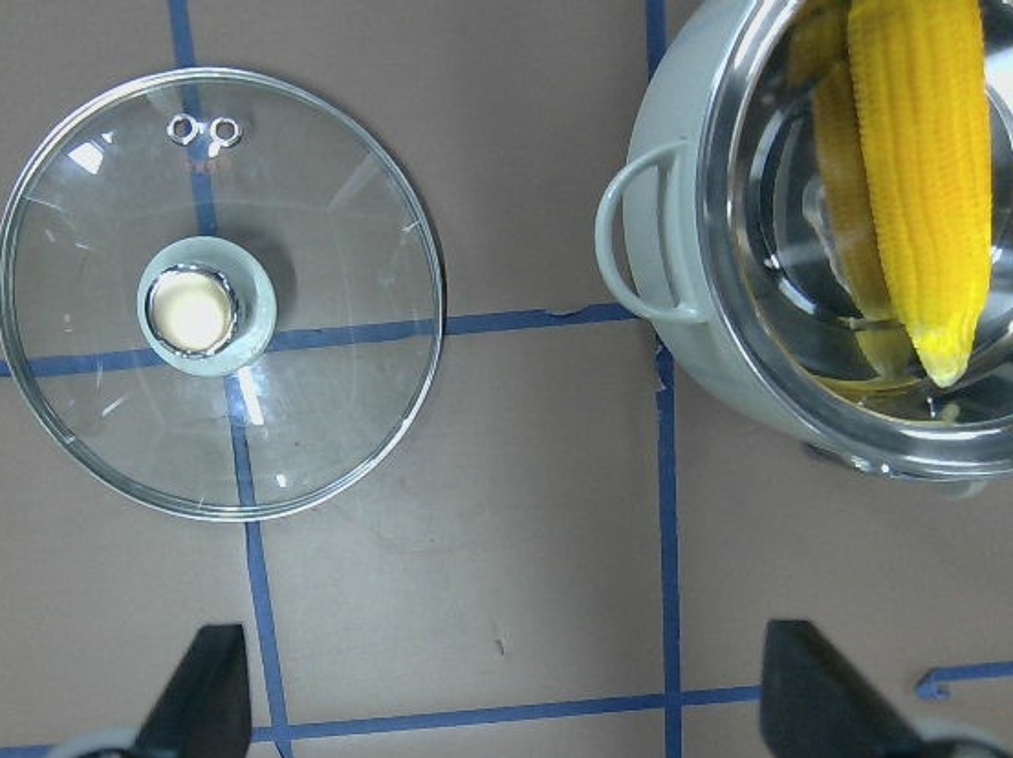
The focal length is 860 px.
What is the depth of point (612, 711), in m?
0.517
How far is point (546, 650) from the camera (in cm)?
50.8
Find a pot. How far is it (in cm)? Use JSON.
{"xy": [717, 193], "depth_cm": 32.5}
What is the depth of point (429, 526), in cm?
48.9
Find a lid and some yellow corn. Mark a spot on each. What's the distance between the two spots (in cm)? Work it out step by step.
Lid: at (220, 270), depth ≈ 41.1 cm
Yellow corn: at (916, 50), depth ≈ 35.0 cm
Offset in the image plane ≈ 31.1 cm
Depth offset = 41.1 - 35.0 = 6.1 cm
Distance = √(offset in the image plane² + depth offset²) = √(31.1² + 6.1²) = 31.7 cm
